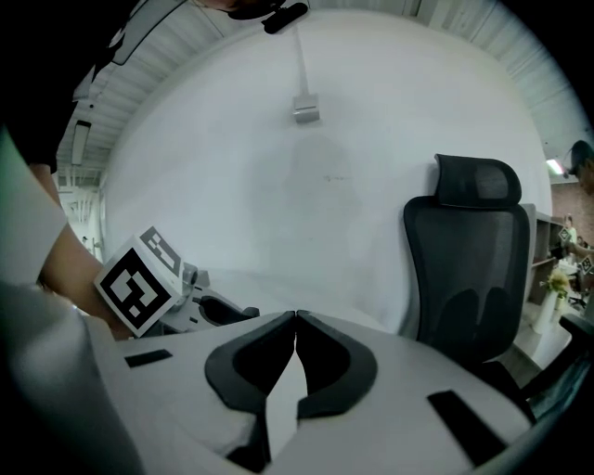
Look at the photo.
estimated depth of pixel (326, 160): 41.3 centimetres
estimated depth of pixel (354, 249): 42.7 centimetres
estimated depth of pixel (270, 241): 48.4 centimetres
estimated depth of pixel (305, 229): 45.2 centimetres
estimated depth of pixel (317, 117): 38.7 centimetres
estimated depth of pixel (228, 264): 53.6 centimetres
